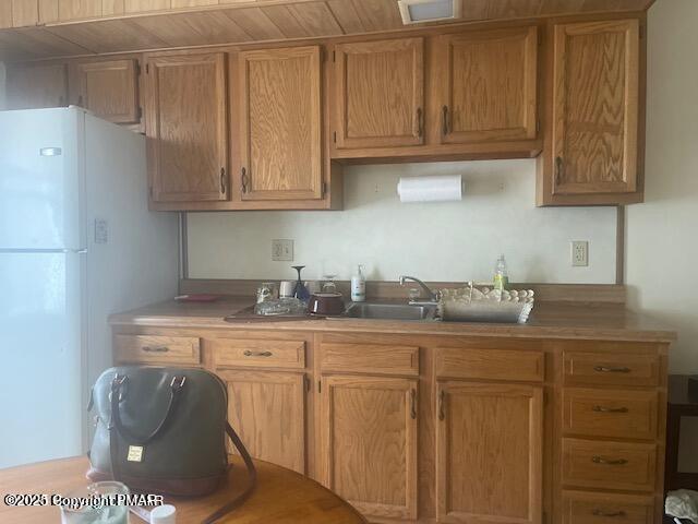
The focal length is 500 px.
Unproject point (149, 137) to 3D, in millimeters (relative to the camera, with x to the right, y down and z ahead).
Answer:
(-953, -598, 2385)

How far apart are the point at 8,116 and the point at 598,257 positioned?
257 cm

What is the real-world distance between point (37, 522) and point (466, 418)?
4.77 ft

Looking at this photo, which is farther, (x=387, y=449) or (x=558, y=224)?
(x=558, y=224)

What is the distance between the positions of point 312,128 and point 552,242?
1241mm

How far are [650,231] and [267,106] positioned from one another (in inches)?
71.5

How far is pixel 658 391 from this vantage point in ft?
5.77

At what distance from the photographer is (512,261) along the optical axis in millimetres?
2395

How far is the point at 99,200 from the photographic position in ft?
6.85

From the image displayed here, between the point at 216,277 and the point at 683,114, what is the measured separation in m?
2.35

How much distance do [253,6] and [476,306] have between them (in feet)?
4.86

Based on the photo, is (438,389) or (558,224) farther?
(558,224)

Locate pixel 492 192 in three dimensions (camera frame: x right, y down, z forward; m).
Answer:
(0.69, -0.33, 2.39)

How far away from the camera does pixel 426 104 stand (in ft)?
7.06

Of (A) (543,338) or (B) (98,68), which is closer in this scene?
(A) (543,338)

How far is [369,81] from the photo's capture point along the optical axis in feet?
7.14

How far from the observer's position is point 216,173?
7.70ft

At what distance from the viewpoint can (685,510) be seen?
5.53ft

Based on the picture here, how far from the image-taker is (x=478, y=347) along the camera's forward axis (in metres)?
1.87

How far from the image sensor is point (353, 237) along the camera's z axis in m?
2.55

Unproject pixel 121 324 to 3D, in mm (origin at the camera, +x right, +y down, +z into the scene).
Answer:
(-985, 272, 2158)
